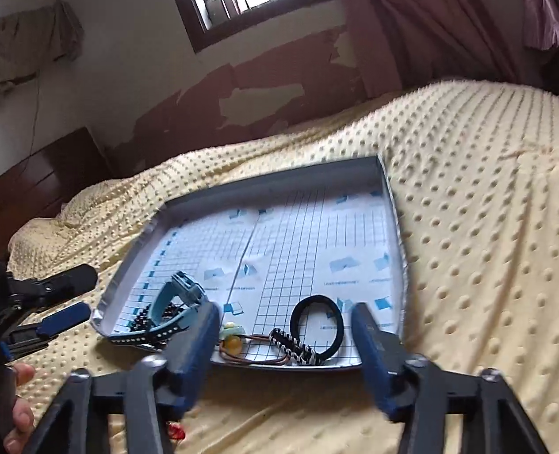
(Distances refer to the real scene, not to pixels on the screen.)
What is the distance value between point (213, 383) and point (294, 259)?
5.61 inches

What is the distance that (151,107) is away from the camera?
1.159 metres

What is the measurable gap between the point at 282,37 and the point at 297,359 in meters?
1.068

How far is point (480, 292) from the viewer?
0.154 meters

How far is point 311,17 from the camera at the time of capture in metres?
0.787

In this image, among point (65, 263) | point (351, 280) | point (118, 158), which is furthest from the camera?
point (118, 158)

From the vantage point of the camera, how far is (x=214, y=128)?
115.5cm

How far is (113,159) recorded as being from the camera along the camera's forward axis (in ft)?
4.582

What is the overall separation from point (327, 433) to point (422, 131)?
1.179ft

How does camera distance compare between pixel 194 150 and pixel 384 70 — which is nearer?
pixel 384 70

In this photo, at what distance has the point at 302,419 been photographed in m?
0.146

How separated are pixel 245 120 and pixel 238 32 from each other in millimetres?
393

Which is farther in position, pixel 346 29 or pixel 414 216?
pixel 346 29

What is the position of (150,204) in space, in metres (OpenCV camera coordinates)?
(-0.271, -0.050, 0.525)

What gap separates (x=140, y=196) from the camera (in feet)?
1.915

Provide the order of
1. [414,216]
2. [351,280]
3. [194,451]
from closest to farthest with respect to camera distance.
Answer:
1. [194,451]
2. [351,280]
3. [414,216]

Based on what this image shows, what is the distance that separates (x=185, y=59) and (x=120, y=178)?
0.861 meters

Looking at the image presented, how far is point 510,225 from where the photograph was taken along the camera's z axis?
0.169 metres

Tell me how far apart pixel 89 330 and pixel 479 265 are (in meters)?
0.462

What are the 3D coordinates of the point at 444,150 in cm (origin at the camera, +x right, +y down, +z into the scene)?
(20.2, -9.7, 28.2)

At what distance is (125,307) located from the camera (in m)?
0.317

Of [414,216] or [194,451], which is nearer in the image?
[194,451]

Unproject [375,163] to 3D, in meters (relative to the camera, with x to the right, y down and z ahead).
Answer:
(0.115, -0.077, 0.307)
